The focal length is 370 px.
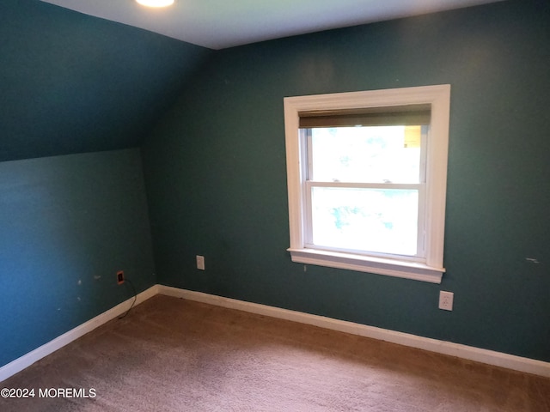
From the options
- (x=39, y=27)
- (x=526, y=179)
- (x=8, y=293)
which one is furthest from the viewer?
(x=8, y=293)

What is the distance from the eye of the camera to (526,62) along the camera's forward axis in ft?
6.01

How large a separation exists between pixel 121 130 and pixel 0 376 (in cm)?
172

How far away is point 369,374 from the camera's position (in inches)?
85.3

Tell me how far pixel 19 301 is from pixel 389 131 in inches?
99.5

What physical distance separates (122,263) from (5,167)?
3.64ft

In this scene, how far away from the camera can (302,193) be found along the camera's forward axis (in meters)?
2.56

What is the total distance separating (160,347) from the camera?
99.4 inches

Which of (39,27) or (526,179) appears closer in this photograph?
(39,27)

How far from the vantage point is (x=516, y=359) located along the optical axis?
213 centimetres

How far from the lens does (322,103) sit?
2.32 m

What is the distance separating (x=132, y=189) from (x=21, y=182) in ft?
2.78

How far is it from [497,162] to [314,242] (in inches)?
48.0

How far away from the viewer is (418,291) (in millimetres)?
2318

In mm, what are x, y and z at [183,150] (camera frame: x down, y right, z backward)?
(-429, -709, -2895)

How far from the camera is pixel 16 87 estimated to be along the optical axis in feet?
5.92

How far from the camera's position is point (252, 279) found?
2875 mm

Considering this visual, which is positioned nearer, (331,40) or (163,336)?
(331,40)

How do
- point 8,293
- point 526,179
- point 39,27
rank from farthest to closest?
point 8,293, point 526,179, point 39,27

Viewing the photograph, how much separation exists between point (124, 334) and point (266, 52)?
2200 mm

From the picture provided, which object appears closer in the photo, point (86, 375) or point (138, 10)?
point (138, 10)

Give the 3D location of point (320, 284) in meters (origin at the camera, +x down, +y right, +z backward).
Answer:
(0.55, 0.32, -2.62)

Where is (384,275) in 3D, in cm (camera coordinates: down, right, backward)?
(44, 70, -240)
